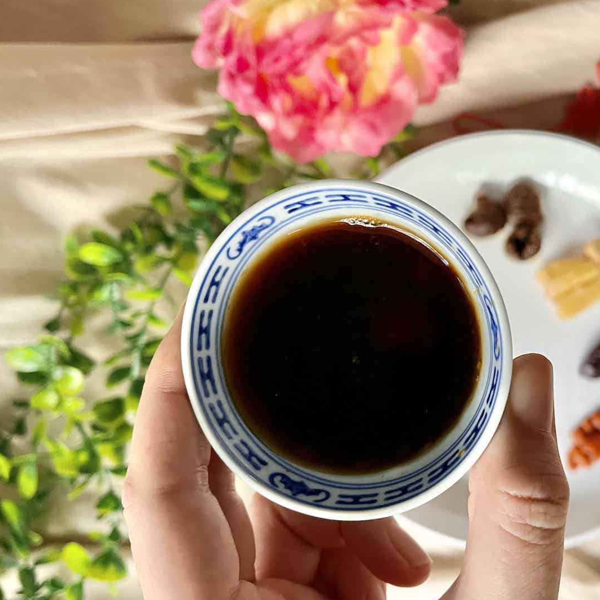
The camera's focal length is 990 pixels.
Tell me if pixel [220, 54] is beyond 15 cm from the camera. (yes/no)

yes

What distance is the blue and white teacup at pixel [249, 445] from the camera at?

roughly 24.0 cm

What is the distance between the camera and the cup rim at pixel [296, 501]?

roughly 22.6 cm

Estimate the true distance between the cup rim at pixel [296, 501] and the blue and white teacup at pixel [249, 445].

roughly 2.2 cm

